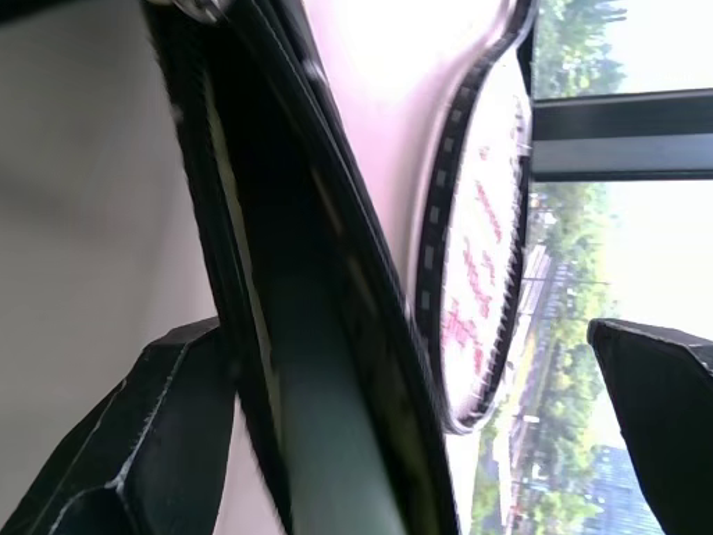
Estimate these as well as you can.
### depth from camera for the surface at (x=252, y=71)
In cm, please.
7.8 cm

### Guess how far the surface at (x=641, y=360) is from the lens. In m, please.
0.086 m

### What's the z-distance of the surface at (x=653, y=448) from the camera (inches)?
3.3 in

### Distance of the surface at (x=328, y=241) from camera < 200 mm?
Yes

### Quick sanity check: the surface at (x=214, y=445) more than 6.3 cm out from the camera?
Yes

